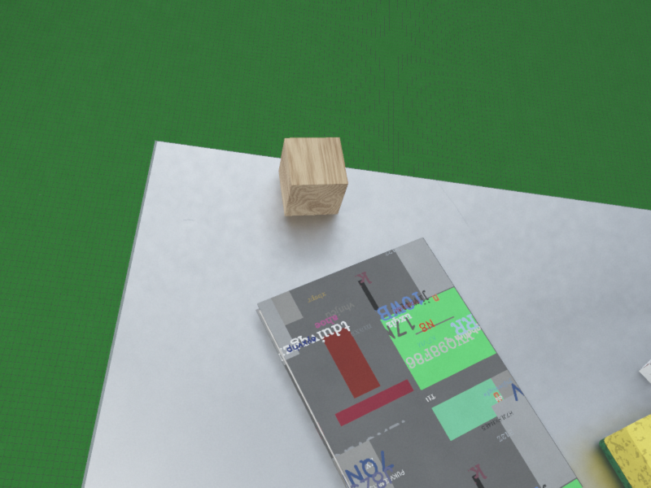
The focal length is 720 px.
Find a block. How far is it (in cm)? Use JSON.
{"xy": [312, 176], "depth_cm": 48.8}
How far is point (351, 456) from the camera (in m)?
0.427
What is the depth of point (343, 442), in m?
0.431
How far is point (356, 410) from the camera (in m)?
0.442
